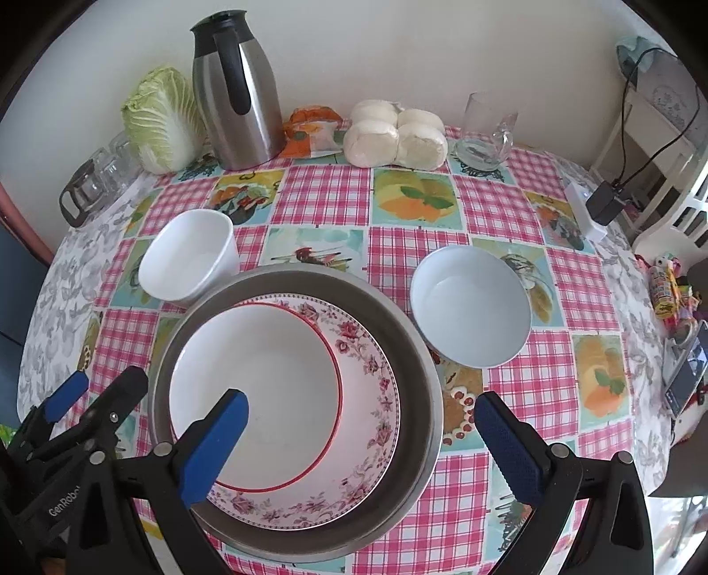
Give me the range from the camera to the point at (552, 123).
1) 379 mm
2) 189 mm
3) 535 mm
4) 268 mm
1
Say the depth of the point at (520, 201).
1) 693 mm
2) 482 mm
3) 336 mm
3
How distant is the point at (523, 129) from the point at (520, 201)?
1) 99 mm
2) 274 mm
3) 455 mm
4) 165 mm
2
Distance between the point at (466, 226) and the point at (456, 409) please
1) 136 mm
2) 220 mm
2
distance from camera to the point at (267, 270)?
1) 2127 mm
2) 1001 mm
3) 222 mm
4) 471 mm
3
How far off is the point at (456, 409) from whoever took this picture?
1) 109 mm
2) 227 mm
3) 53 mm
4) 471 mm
2
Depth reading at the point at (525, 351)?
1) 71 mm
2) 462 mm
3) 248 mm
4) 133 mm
3
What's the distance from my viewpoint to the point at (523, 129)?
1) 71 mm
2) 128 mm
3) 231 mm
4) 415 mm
4
